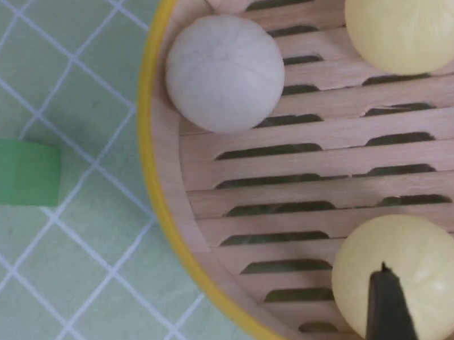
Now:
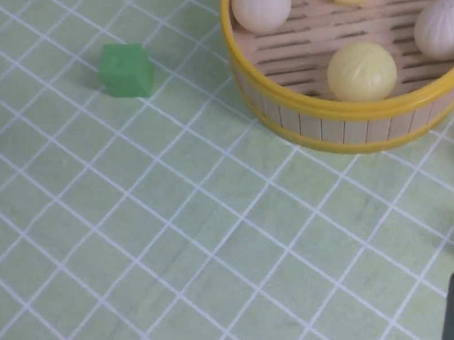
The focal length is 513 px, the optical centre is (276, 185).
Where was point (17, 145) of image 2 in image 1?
out of view
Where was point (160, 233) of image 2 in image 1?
out of view
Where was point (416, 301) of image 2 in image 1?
out of view
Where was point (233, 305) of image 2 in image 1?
out of view
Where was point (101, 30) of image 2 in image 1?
out of view
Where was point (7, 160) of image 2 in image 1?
out of view
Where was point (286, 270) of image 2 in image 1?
out of view
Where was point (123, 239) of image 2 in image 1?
out of view
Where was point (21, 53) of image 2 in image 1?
out of view
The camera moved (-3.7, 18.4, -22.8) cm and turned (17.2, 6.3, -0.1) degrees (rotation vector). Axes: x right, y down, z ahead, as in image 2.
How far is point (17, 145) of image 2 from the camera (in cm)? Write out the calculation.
In image 1: out of view, so can't triangulate
Depth by eye ≈ 49.4 cm
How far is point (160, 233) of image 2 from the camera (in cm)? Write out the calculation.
In image 1: out of view, so can't triangulate
Depth by eye ≈ 43.5 cm
